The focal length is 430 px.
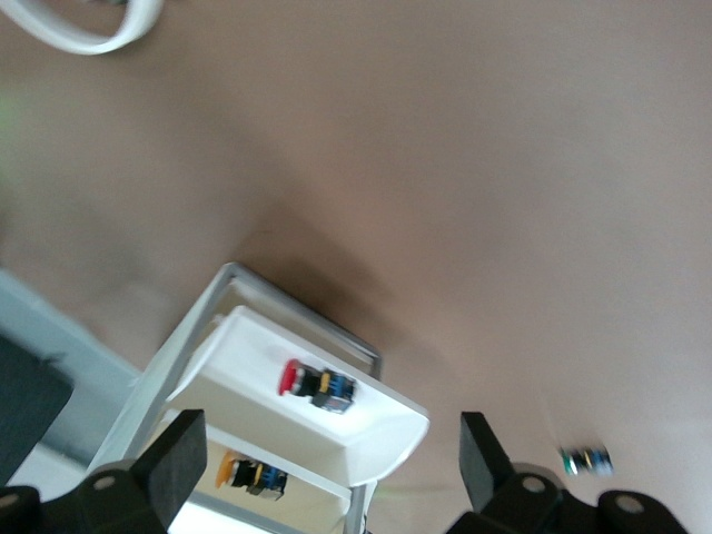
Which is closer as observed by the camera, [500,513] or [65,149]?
[500,513]

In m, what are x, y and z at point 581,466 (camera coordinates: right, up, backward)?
(0.411, -0.361, -0.791)

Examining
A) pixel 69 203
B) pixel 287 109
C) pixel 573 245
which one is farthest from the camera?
pixel 69 203

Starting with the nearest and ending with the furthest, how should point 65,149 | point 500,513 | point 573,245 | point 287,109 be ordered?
point 500,513 < point 287,109 < point 573,245 < point 65,149

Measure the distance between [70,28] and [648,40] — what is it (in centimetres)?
51.0

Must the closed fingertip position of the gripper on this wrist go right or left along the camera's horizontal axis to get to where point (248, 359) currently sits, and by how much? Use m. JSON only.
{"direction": "left", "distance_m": 0.113}

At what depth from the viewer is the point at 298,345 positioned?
436mm

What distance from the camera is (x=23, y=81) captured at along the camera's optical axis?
1.511 feet

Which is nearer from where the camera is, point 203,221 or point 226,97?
point 226,97

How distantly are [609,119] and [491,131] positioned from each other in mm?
101

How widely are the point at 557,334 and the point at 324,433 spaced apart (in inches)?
13.47

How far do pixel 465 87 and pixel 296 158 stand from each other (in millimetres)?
188

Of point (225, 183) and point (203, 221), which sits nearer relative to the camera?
point (225, 183)

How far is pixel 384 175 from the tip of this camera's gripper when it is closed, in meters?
0.34

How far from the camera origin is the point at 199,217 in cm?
55.2

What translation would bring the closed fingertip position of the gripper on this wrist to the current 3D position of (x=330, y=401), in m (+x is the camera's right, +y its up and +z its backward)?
(-0.020, -0.075, -0.293)

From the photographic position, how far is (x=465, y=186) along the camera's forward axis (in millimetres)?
453

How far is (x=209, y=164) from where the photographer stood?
19.39 inches

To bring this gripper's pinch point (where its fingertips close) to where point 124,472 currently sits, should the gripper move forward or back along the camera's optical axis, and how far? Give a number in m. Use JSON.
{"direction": "back", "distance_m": 0.054}

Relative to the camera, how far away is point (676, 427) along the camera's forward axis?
2.235ft

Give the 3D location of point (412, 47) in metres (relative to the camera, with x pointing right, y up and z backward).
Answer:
(0.045, 0.193, -0.369)

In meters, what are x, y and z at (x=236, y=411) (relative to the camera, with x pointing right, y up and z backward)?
(-0.146, -0.165, -0.510)

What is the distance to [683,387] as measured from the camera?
0.61 metres

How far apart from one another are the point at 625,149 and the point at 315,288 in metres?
0.40

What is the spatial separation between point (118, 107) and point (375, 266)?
13.48 inches

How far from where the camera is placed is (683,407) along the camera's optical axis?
64.4 cm

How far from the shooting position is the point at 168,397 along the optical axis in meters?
0.45
